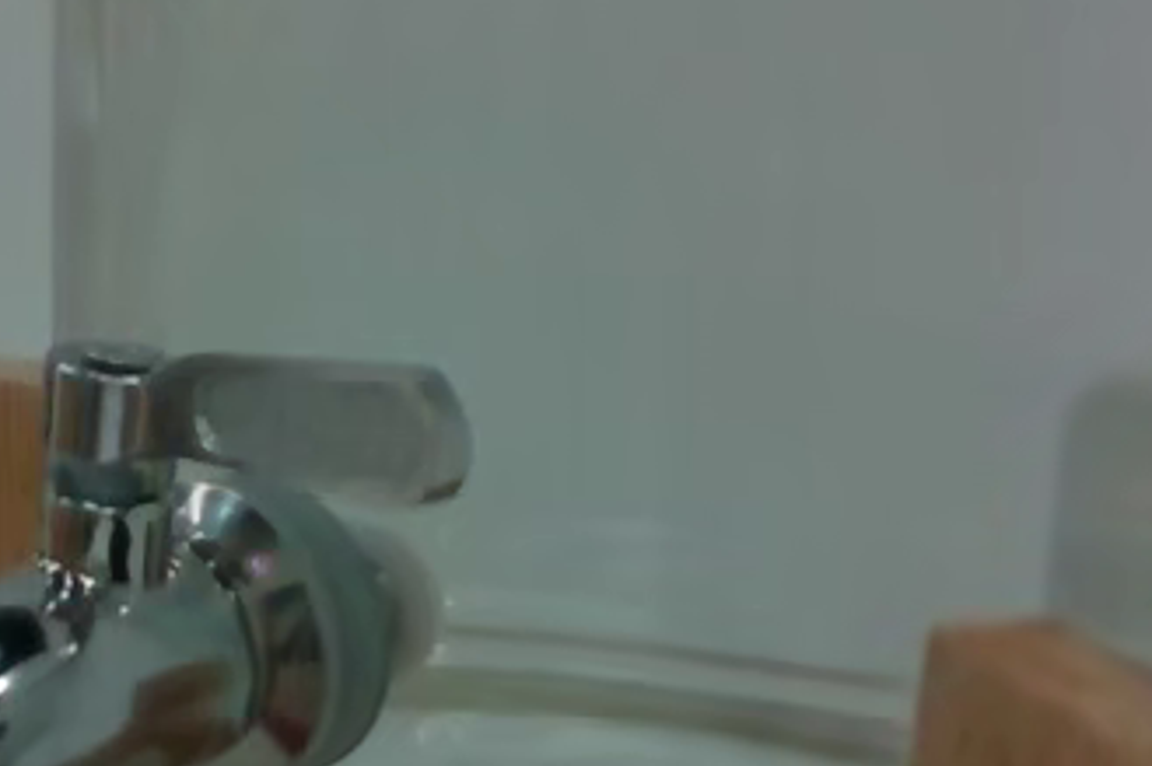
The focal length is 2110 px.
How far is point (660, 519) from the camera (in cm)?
22.1
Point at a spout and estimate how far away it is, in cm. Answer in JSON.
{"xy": [64, 687], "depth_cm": 20.7}
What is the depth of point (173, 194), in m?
0.230
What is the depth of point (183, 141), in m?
0.227
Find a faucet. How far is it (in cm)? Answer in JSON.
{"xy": [204, 631], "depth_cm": 21.6}
